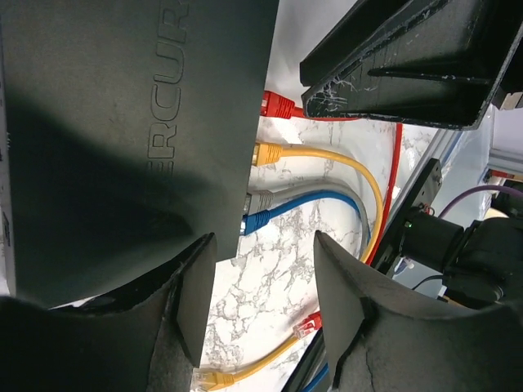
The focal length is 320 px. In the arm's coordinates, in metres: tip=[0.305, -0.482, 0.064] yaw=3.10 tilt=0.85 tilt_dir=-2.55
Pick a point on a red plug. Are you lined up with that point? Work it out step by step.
Red plug: pixel (311, 324)
Going straight down, the gripper lands at: (229, 219)
Offset right in the image ≈ 0.104 m
Offset up in the image ≈ -0.160 m
Image right, in the arm's axes = (cos(yaw), sin(yaw)) = (cos(3.10), sin(3.10)) = (-0.999, 0.042)
Image up, in the arm's axes = (-sin(yaw), cos(yaw)) = (-0.042, -0.999)
Move = offset right × image right + offset up × image up = 0.104 × (-0.999, 0.042) + (-0.160) × (-0.042, -0.999) = (-0.097, 0.164) m
New position = tip + move = (0.305, -0.482) + (-0.097, 0.164) = (0.208, -0.318) m
Length of the move = √((-0.097)² + 0.164²) = 0.191 m
Lined up (within 0.02 m)? 0.191 ≥ 0.02, so no
